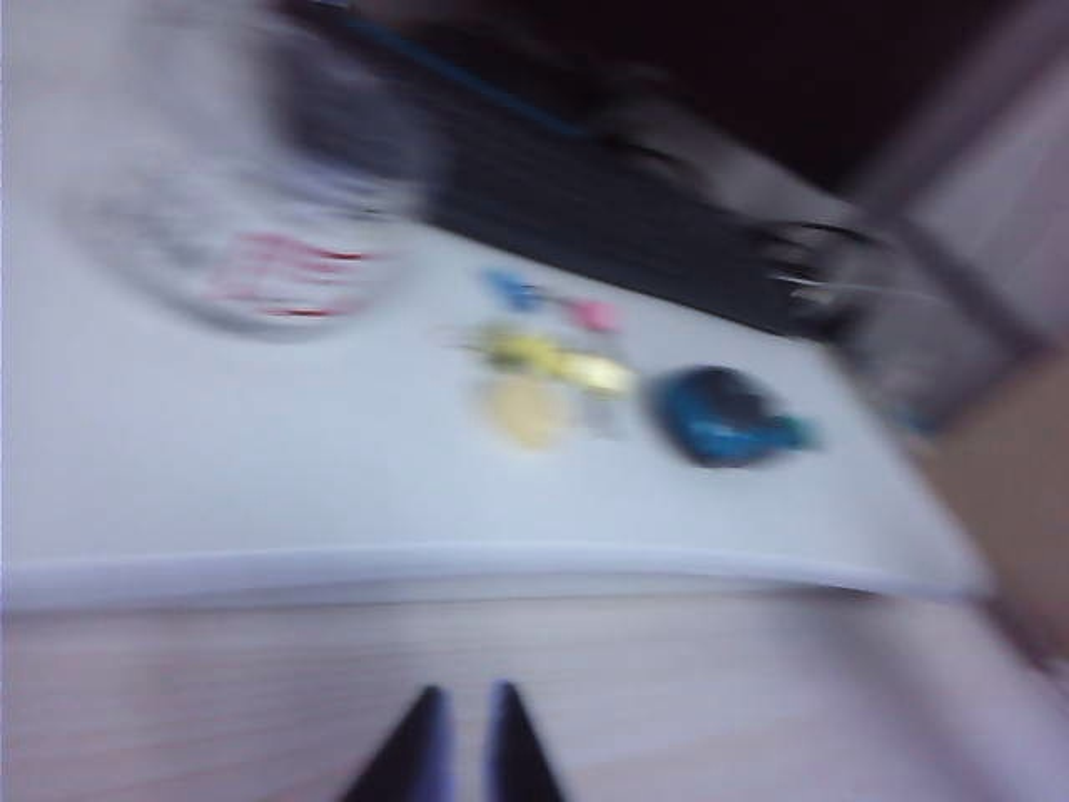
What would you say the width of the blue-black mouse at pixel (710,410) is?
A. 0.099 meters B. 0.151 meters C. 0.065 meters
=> C
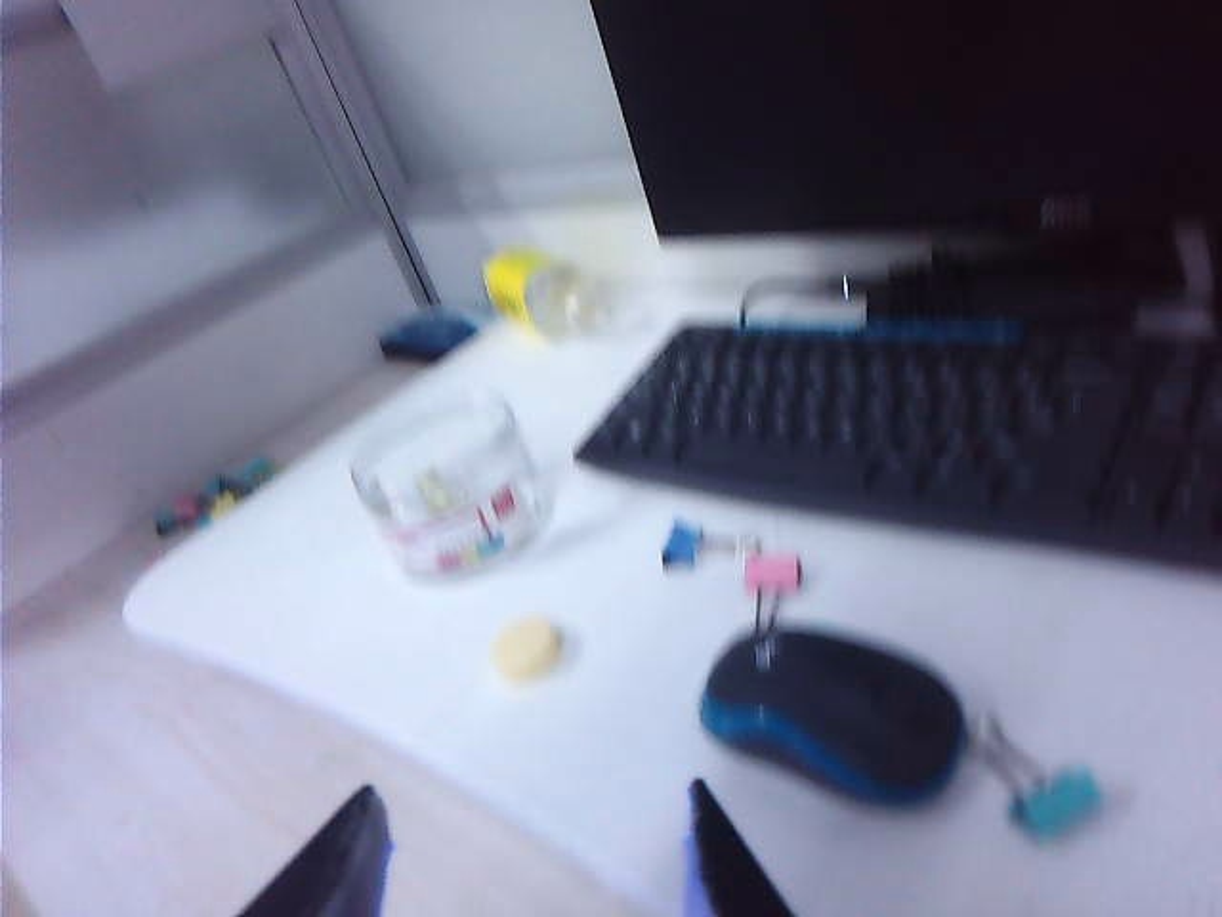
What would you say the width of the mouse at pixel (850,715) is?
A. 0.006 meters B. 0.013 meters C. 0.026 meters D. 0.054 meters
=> D
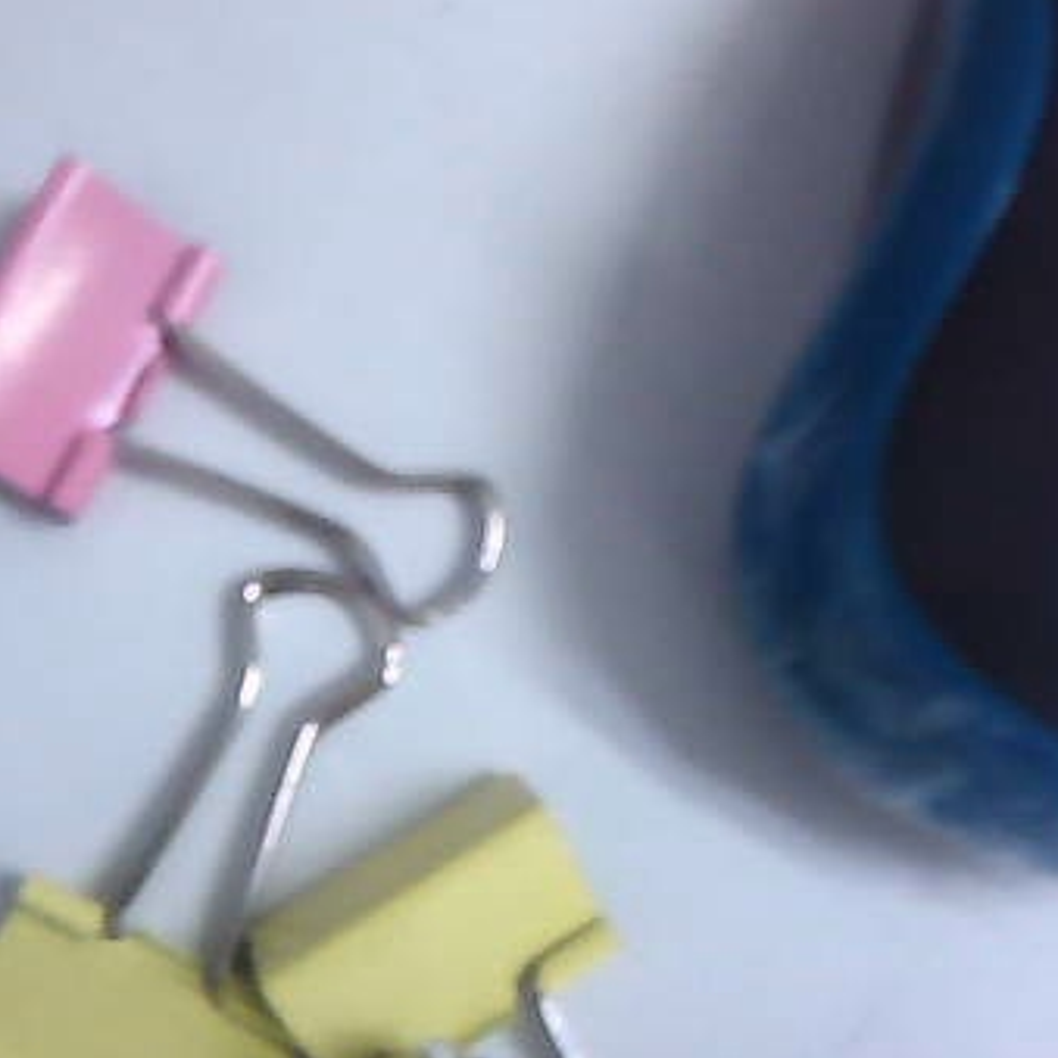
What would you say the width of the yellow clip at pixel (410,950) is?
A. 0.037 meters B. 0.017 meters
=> B
